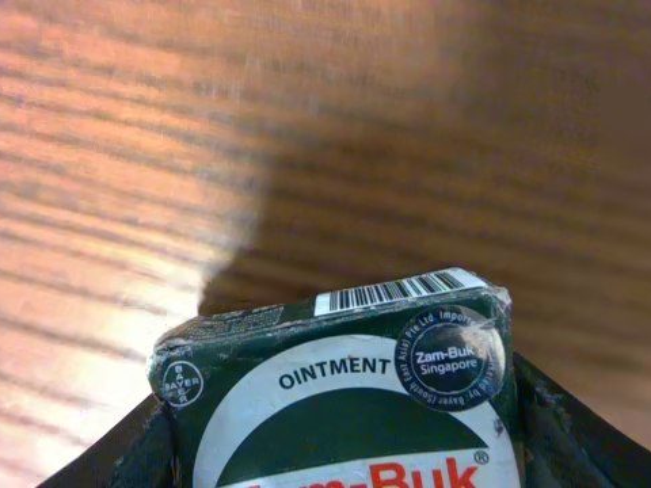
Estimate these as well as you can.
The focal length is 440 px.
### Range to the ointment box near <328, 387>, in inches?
2.7

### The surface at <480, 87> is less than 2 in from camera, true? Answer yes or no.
No

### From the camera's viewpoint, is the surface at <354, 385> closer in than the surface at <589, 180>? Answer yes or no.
Yes

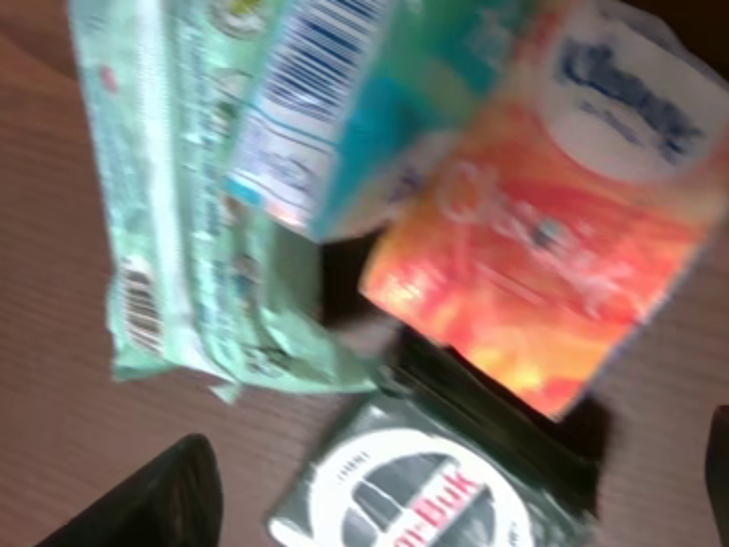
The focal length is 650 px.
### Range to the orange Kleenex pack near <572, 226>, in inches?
4.6

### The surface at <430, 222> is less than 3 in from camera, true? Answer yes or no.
No

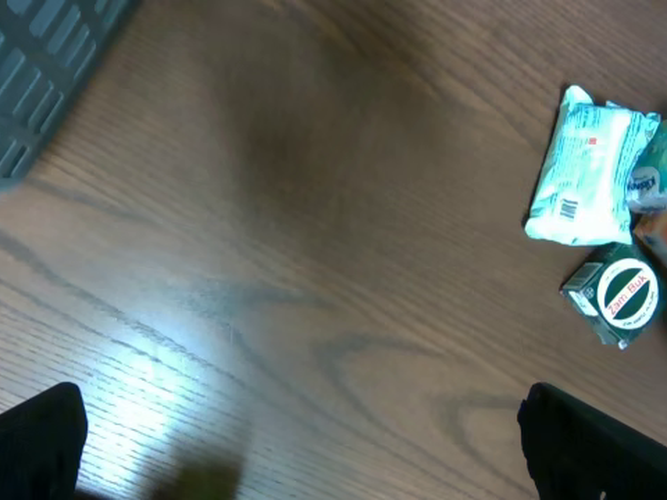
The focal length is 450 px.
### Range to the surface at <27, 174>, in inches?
11.6

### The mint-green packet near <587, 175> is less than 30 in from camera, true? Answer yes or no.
Yes

